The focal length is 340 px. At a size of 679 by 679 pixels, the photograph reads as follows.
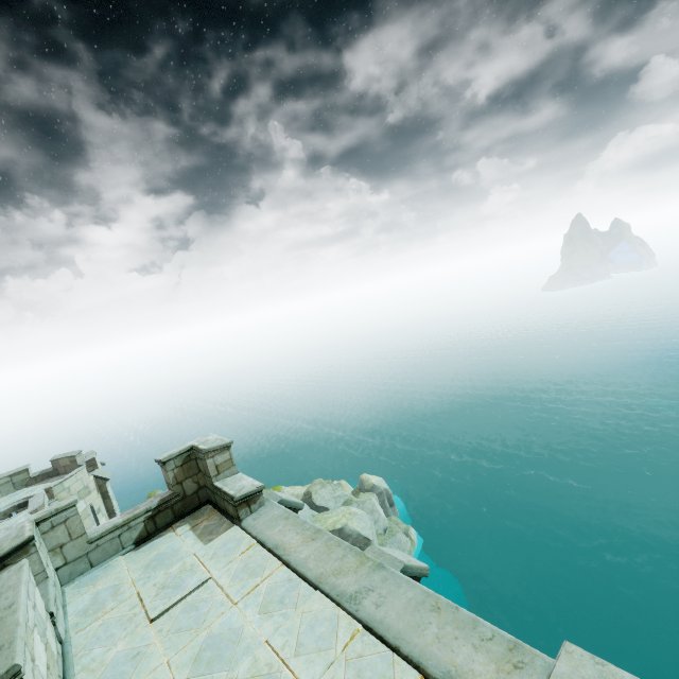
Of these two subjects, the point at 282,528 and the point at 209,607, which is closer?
the point at 209,607

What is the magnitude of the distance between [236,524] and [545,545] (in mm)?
47301

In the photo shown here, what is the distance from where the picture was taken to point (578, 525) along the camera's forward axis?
138 feet

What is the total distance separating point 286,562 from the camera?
525cm

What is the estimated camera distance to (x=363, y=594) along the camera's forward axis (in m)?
4.37

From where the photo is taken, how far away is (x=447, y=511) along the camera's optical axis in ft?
145

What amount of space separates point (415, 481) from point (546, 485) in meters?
17.2

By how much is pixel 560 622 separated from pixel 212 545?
44067mm

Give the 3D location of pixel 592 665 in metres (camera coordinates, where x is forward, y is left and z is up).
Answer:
(2.71, -2.02, -2.61)

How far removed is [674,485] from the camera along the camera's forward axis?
43781mm

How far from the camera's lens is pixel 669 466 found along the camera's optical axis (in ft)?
150

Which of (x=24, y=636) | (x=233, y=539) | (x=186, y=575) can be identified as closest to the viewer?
(x=24, y=636)

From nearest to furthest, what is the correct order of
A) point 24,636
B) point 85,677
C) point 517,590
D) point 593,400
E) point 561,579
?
point 24,636, point 85,677, point 517,590, point 561,579, point 593,400

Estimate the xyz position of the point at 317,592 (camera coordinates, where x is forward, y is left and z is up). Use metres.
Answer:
(4.62, 0.30, -3.44)

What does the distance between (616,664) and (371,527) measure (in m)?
27.3

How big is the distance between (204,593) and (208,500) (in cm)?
277

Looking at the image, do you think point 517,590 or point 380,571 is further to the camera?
point 517,590

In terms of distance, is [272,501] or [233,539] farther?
[272,501]

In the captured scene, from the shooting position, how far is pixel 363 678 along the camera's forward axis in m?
3.48

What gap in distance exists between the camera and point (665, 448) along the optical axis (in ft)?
155

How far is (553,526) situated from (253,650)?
1973 inches

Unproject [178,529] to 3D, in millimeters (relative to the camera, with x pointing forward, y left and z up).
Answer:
(6949, 3290, -3898)

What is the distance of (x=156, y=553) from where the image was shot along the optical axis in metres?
6.37
